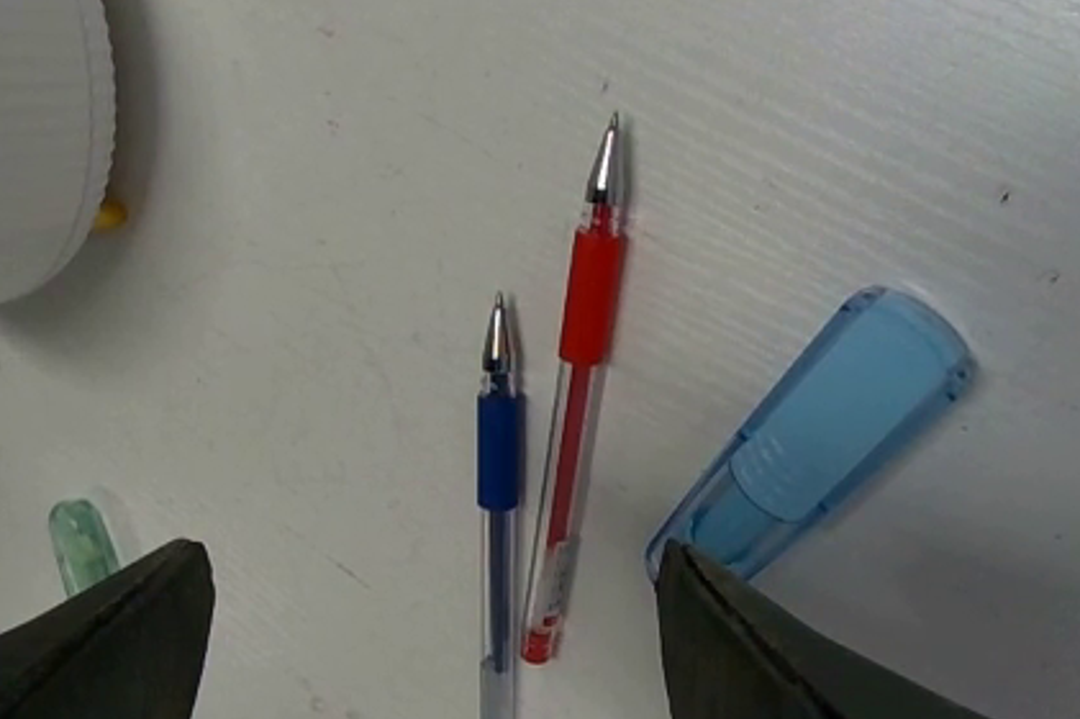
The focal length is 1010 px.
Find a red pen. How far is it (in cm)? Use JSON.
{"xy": [596, 247], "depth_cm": 21.7}
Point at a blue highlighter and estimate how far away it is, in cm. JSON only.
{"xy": [888, 363], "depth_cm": 18.7}
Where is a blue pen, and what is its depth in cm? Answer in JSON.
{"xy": [501, 368], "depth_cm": 24.4}
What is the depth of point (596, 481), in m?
0.244
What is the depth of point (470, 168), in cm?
23.7
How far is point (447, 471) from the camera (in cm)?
26.9
